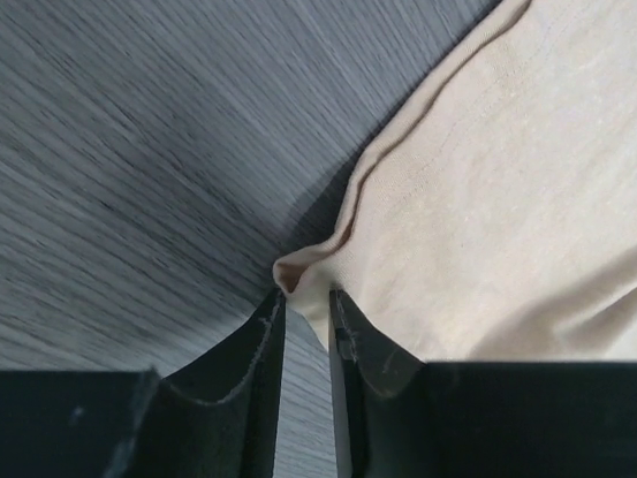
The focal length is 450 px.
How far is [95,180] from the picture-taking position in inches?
4.36

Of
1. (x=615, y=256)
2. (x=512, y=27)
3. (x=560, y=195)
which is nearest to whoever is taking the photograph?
(x=512, y=27)

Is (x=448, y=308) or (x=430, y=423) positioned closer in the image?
(x=430, y=423)

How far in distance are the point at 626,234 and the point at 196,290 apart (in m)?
0.242

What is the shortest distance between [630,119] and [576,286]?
0.089 m

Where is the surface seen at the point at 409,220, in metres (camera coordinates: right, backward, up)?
(0.033, -0.166, 0.007)

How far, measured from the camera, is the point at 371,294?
170 mm

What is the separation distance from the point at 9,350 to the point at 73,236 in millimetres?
35

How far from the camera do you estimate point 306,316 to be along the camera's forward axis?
0.157 m

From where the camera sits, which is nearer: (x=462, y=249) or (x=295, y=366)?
(x=295, y=366)

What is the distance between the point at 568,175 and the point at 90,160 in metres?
0.195

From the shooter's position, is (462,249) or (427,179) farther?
(462,249)

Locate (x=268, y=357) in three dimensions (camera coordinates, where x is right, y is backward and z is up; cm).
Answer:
(-1.0, -8.9, -2.4)

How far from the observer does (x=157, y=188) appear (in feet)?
0.390

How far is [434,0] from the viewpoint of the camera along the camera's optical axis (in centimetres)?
13.8

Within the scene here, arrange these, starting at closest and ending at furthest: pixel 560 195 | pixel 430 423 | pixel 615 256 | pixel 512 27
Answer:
1. pixel 430 423
2. pixel 512 27
3. pixel 560 195
4. pixel 615 256

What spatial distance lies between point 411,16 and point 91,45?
90 mm

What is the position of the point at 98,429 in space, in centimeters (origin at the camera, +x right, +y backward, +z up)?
(-1.5, -3.1, -1.3)

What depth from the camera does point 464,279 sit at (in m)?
0.197

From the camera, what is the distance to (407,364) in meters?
0.085

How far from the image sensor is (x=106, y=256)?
0.119 meters

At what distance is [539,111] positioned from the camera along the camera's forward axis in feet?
0.590

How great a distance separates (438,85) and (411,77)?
0.036ft
